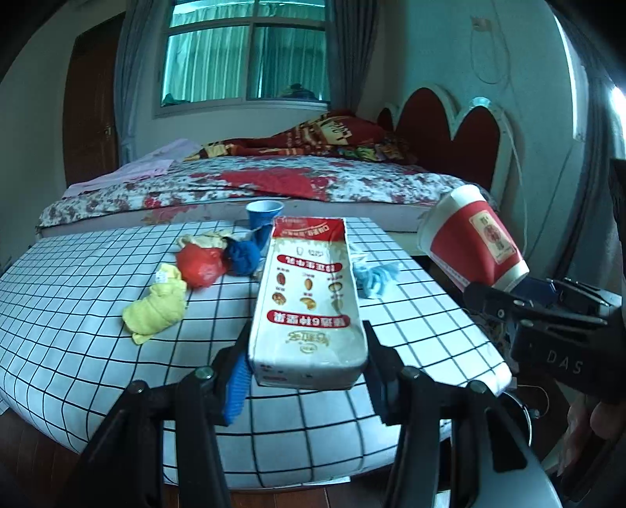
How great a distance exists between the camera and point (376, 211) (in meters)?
0.70

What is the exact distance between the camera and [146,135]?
151.4cm

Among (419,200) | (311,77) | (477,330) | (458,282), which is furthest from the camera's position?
(311,77)

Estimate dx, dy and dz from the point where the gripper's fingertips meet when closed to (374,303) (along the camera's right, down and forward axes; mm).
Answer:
(96, 16, 193)

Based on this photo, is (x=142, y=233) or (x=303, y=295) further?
(x=142, y=233)

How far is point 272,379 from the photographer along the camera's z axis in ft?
0.31

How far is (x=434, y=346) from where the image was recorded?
25.0cm

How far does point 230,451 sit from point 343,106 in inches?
86.68

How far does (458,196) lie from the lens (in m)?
0.14

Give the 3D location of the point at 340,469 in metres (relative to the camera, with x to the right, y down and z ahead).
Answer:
(0.030, 0.173, 0.148)

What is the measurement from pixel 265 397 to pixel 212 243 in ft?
0.96

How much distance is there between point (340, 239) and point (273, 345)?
83mm

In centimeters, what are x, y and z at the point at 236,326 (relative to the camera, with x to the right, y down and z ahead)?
(-8.4, 7.2, 27.7)

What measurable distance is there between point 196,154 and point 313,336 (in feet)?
4.76

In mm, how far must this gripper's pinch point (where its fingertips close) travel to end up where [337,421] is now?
115

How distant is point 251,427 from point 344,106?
2176 mm

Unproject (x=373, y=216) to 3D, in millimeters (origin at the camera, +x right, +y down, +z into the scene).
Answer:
(209, -155, 704)

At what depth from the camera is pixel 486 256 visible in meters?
0.13

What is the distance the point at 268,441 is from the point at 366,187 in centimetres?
68.0

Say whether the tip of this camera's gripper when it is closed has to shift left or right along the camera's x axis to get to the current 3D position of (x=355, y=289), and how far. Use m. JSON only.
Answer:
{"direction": "right", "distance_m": 0.025}

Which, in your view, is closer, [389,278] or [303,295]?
[303,295]

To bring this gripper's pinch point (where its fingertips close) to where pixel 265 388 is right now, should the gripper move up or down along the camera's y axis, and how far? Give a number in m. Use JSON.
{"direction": "down", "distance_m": 0.082}

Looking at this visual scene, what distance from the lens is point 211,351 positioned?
0.786 ft

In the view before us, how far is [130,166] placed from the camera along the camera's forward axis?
992 mm

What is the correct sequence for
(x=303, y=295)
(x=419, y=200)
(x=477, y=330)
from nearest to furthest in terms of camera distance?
1. (x=303, y=295)
2. (x=477, y=330)
3. (x=419, y=200)

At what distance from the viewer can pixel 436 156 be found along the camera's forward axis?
3.741 ft

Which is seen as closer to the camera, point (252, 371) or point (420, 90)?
point (252, 371)
